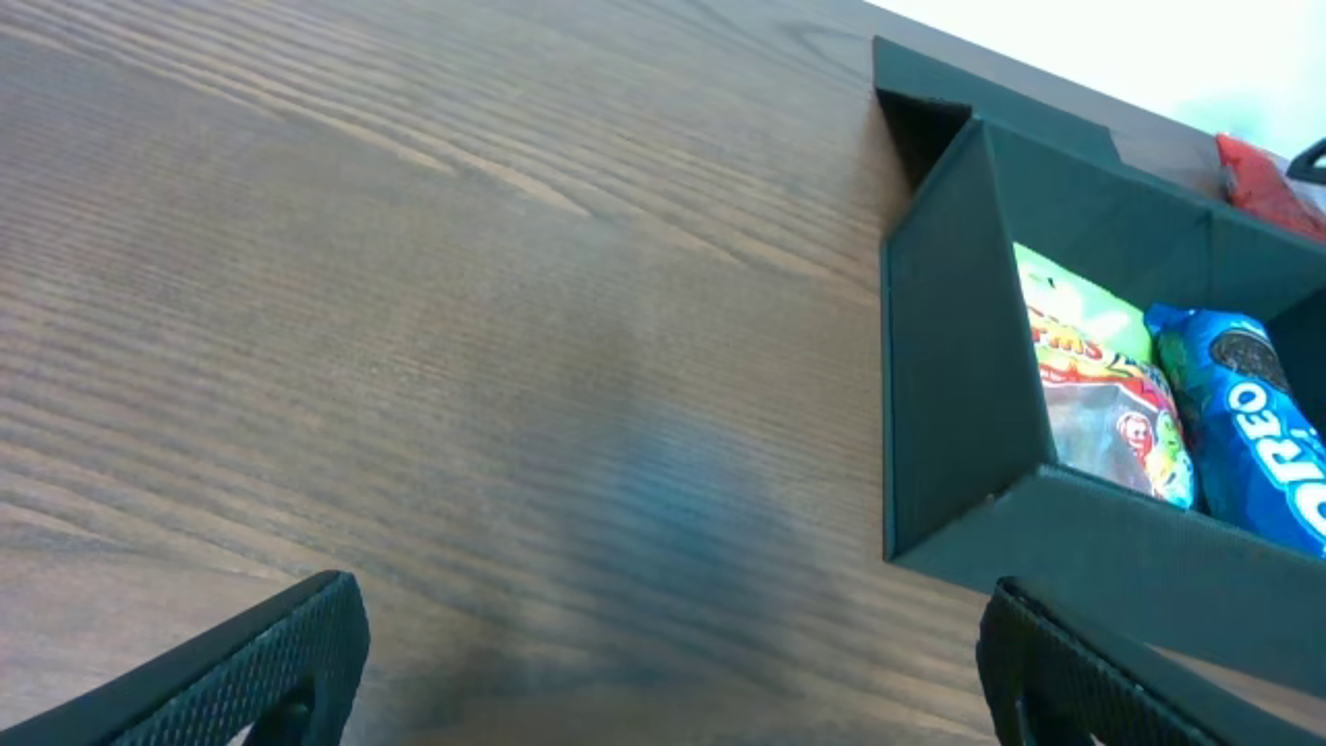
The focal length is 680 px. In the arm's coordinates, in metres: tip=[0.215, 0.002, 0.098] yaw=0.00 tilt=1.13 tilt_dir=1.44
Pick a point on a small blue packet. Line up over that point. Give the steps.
Small blue packet: at (1254, 446)
Going straight down, the gripper lands at: (548, 738)
Gap right in the picture ≈ 0.272 m
Gap up in the picture ≈ 0.115 m
Picture right, in the arm's axes = (cos(yaw), sin(yaw)) = (cos(0.00), sin(0.00)) = (1.000, 0.000)
Picture up, in the arm's axes = (-sin(yaw), cos(yaw)) = (0.000, 1.000)
Move = gap right × picture right + gap up × picture up = 0.272 × (1.000, 0.000) + 0.115 × (0.000, 1.000) = (0.272, 0.115) m
Goal = tip + move = (0.215, 0.002) + (0.272, 0.115) = (0.487, 0.117) m
Distance to move = √(0.272² + 0.115²) = 0.295 m
Lined up before the move (within 0.02 m)? 0.295 ≥ 0.02, so no
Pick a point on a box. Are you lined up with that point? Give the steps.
Box: at (997, 514)
Going straight down, the gripper lands at: (548, 738)
Gap right in the picture ≈ 0.121 m
Gap up in the picture ≈ 0.059 m
Picture right, in the arm's axes = (cos(yaw), sin(yaw)) = (cos(0.00), sin(0.00)) = (1.000, 0.000)
Picture up, in the arm's axes = (-sin(yaw), cos(yaw)) = (0.000, 1.000)
Move = gap right × picture right + gap up × picture up = 0.121 × (1.000, 0.000) + 0.059 × (0.000, 1.000) = (0.121, 0.059) m
Goal = tip + move = (0.215, 0.002) + (0.121, 0.059) = (0.336, 0.061) m
Distance to move = √(0.121² + 0.059²) = 0.135 m
Lined up (within 0.02 m)? 0.135 ≥ 0.02, so no
